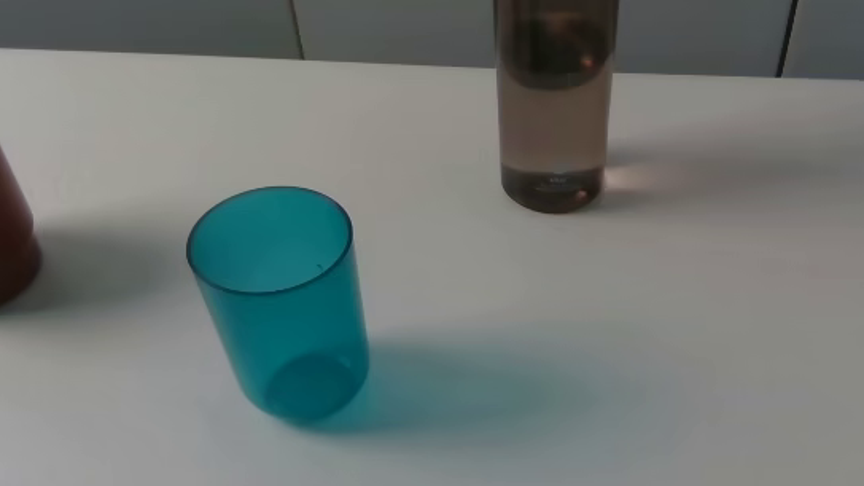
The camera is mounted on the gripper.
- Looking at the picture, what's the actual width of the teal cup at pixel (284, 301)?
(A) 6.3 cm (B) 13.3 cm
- A
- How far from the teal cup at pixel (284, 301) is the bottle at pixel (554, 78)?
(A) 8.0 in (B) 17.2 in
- A
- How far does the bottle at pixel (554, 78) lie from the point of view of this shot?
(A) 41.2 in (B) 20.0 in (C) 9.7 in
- B
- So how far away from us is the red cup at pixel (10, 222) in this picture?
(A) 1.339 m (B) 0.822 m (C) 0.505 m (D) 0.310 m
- C
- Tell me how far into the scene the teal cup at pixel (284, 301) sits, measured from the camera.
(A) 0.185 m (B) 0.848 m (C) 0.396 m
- C
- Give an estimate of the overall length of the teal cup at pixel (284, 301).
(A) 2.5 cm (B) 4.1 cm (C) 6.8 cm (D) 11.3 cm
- D
